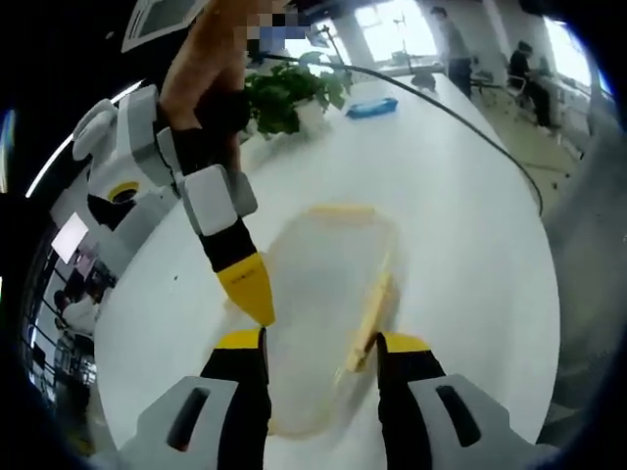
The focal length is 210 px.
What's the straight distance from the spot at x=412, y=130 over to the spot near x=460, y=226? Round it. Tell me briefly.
Looks like 13 inches.
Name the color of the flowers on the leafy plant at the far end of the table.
No flowers visible, only green leaves
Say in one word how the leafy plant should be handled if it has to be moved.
Gently
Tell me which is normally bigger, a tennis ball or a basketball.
A basketball
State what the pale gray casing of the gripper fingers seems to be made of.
Hard plastic
